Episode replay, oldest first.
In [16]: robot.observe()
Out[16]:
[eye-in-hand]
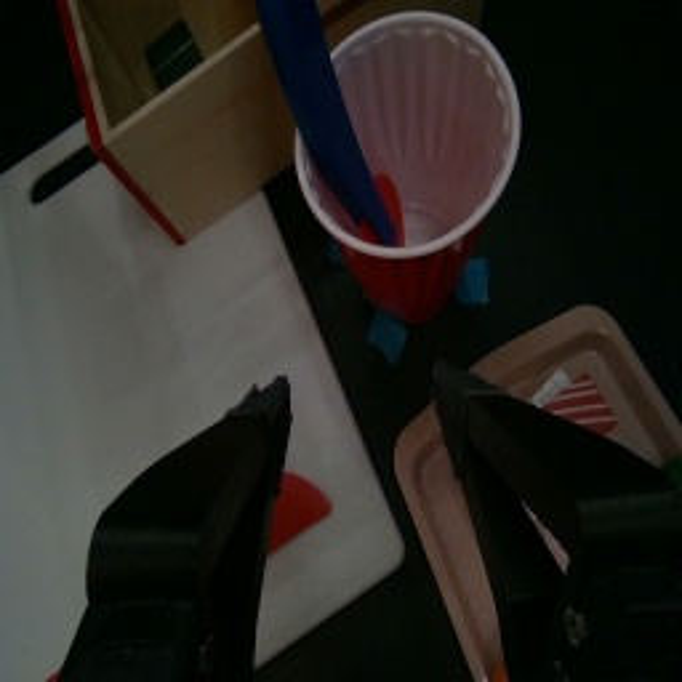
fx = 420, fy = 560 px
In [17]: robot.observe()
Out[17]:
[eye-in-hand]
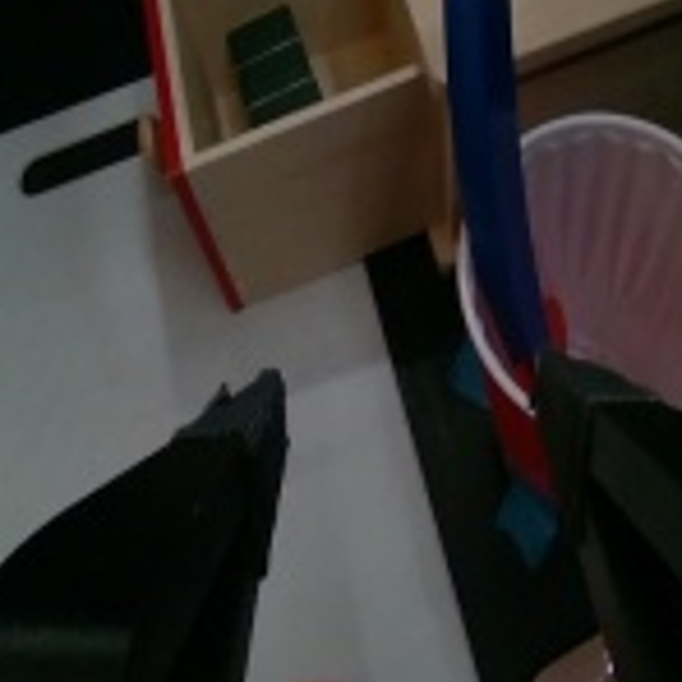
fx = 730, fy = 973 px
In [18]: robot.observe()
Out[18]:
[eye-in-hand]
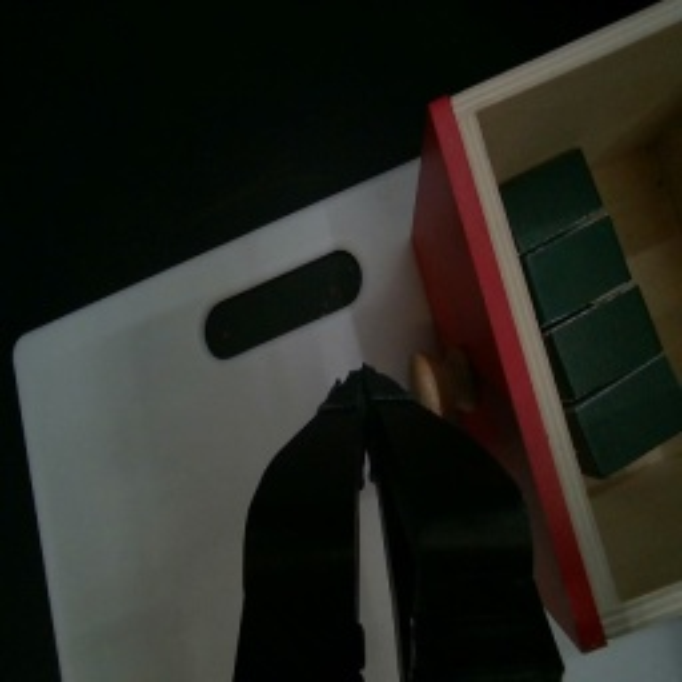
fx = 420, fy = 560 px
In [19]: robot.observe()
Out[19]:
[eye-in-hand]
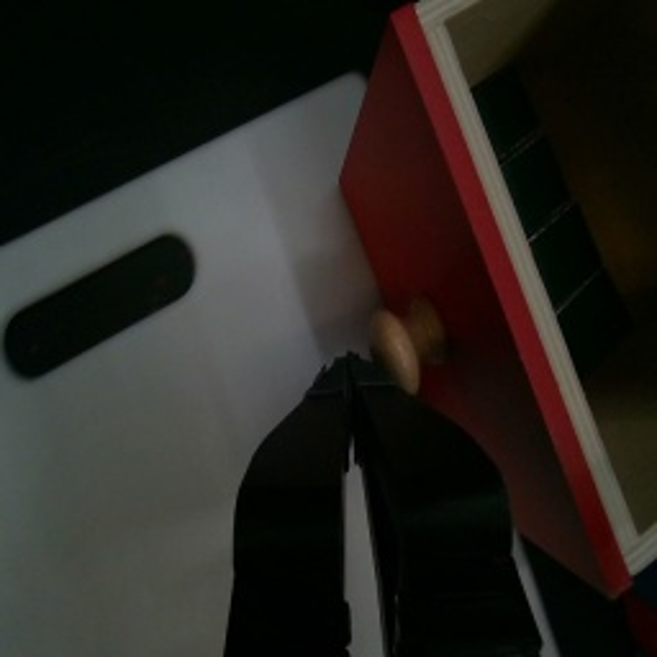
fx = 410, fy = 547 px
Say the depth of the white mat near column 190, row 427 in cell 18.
It's 21.3 cm away.
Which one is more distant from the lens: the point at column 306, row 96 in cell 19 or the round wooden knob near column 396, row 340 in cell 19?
the point at column 306, row 96 in cell 19
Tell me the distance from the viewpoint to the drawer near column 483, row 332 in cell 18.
Its depth is about 12.1 cm.
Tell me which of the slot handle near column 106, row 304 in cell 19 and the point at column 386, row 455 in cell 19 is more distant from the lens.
Farther: the slot handle near column 106, row 304 in cell 19
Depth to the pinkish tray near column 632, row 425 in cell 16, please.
Maybe 23.8 cm.
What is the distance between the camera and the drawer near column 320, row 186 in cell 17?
Its depth is about 33.7 cm.
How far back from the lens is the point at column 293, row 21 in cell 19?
Its depth is about 19.0 cm.
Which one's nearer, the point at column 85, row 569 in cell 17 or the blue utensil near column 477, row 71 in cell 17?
That's the point at column 85, row 569 in cell 17.
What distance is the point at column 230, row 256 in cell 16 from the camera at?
About 30.8 cm.
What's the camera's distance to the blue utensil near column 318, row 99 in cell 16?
Approximately 18.6 cm.
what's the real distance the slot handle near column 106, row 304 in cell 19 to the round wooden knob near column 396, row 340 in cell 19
I get 12.5 cm.
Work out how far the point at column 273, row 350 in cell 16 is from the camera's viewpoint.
Somewhere near 28.5 cm.
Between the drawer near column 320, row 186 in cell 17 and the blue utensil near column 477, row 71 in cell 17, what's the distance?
Roughly 13.2 cm.
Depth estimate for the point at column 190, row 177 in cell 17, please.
Depth: 30.8 cm.
